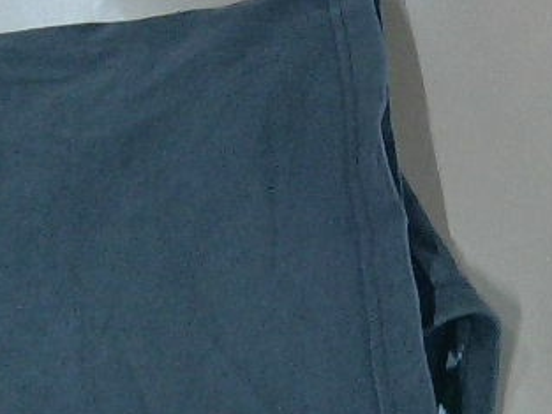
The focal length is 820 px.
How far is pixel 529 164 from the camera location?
32.2 centimetres

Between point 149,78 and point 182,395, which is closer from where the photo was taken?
point 182,395

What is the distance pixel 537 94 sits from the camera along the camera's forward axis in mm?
333

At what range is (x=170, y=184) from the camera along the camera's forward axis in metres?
0.345

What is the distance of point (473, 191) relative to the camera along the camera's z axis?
325mm

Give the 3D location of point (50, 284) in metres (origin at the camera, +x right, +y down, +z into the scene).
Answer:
(-0.092, 0.032, 0.343)

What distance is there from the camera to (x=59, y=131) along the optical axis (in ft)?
1.195

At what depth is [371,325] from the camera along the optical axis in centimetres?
30.0

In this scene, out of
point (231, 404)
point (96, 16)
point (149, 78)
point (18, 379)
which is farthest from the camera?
point (96, 16)

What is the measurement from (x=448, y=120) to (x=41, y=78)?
0.599 ft

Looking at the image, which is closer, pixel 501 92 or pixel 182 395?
pixel 182 395

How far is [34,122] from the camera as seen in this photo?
370 millimetres

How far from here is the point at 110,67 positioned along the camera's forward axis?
14.64 inches

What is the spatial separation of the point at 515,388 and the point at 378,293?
6.2 centimetres

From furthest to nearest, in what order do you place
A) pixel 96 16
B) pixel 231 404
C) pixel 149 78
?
pixel 96 16
pixel 149 78
pixel 231 404

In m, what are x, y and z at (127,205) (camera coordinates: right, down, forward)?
(-0.061, 0.000, 0.347)

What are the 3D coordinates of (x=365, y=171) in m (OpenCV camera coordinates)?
(0.035, -0.014, 0.320)

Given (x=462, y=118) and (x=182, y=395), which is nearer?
(x=182, y=395)

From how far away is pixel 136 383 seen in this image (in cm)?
31.7

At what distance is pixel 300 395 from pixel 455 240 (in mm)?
87

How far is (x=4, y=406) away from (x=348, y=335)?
138mm

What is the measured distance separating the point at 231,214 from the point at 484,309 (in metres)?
0.108

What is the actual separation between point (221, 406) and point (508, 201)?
138 mm
